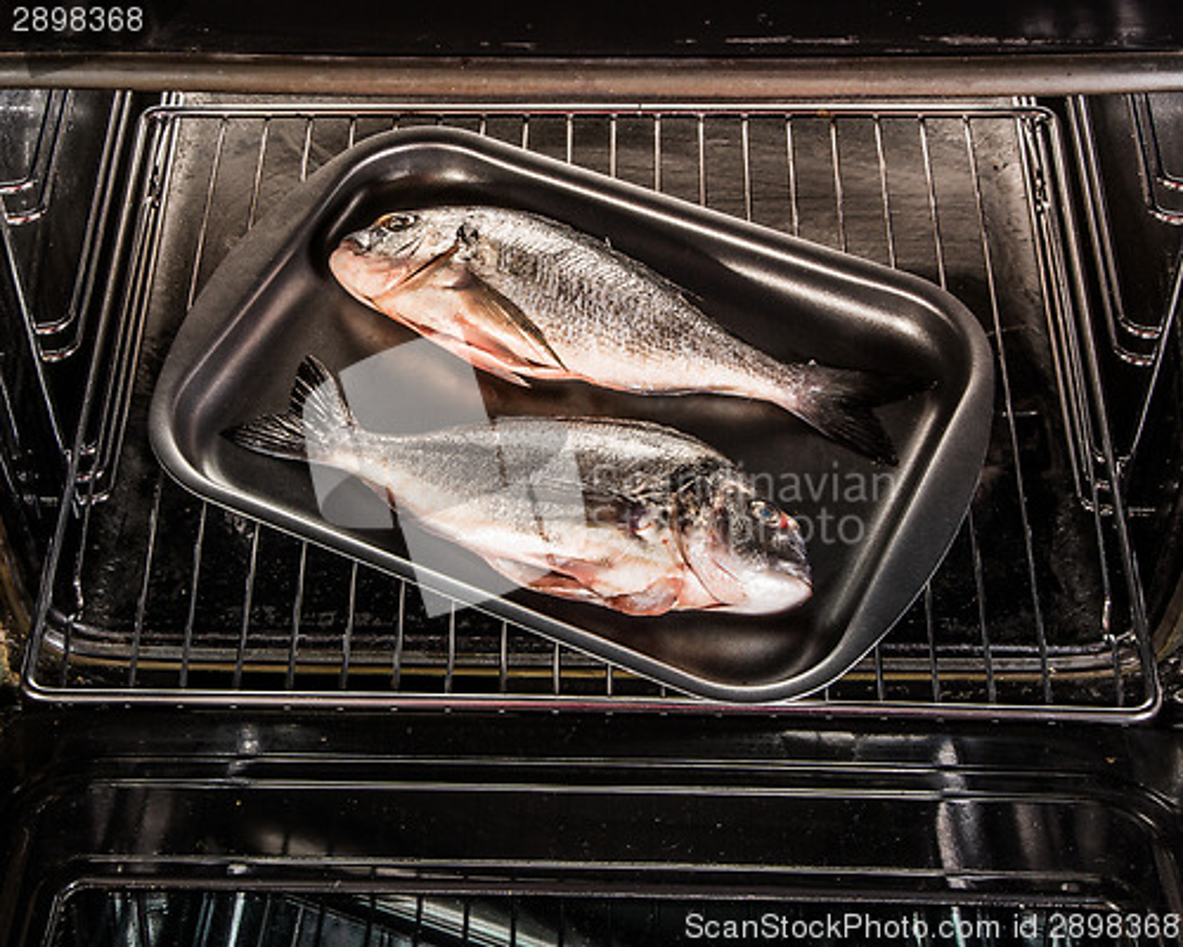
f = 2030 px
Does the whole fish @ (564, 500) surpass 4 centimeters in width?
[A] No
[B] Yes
[B]
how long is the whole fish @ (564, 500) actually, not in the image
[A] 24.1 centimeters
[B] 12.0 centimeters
[A]
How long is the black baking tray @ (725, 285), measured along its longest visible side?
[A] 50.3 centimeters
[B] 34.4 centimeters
[B]
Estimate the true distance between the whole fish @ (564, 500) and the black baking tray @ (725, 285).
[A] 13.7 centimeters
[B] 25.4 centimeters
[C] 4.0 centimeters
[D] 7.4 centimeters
[A]
